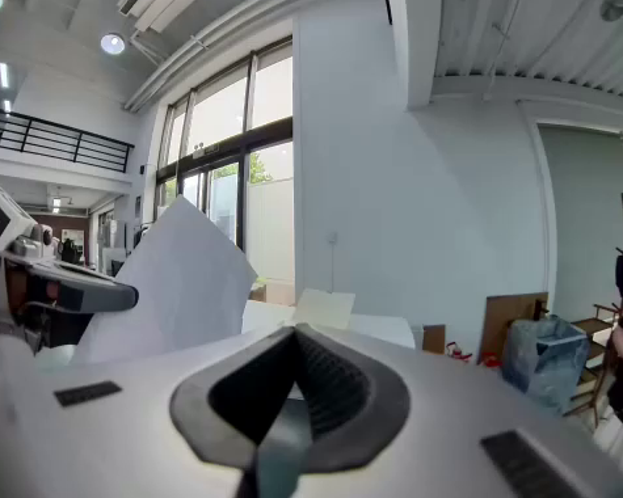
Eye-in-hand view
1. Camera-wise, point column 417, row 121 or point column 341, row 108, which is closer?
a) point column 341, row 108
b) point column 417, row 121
b
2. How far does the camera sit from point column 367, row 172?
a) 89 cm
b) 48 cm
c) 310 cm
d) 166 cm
d
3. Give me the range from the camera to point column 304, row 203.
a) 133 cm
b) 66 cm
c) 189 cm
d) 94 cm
c
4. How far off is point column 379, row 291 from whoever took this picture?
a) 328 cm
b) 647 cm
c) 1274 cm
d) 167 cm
d
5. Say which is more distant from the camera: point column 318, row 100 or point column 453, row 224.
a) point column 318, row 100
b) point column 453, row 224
a
